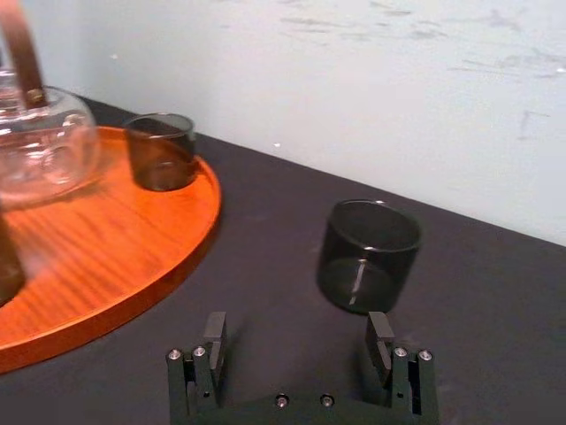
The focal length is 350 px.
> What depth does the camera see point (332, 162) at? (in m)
Depth: 0.448 m.
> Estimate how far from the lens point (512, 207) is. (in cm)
The depth is 37.1 cm.
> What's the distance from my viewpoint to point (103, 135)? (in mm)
Estimated at 441 mm.
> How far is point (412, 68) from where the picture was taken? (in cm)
Roughly 36.0 cm from the viewpoint.
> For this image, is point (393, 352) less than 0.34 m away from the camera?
yes
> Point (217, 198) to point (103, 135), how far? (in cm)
Around 22.0 cm.
